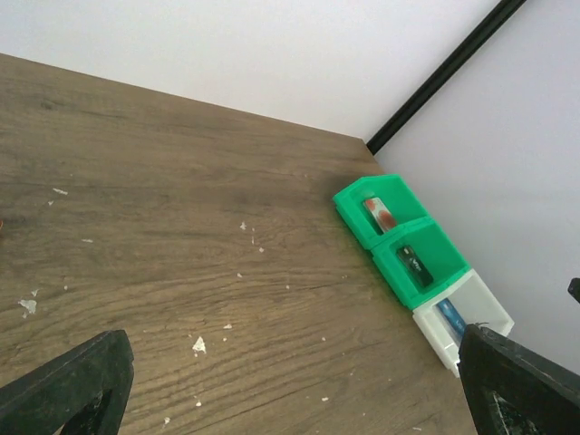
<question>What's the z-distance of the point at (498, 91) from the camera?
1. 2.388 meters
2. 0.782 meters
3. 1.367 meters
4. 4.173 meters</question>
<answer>2.</answer>
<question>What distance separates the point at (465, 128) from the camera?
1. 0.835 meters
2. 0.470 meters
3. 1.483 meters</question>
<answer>1.</answer>
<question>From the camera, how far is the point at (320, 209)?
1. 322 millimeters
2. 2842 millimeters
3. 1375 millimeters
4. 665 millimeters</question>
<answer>4.</answer>
